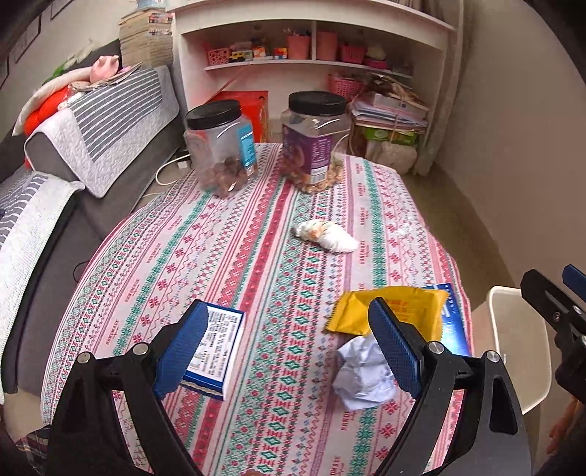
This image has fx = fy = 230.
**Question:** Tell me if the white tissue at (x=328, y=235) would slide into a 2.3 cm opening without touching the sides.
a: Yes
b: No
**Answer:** b: No

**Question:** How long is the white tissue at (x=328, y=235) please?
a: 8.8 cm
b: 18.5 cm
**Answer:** a: 8.8 cm

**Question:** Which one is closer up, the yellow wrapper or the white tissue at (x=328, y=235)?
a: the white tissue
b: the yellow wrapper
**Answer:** b: the yellow wrapper

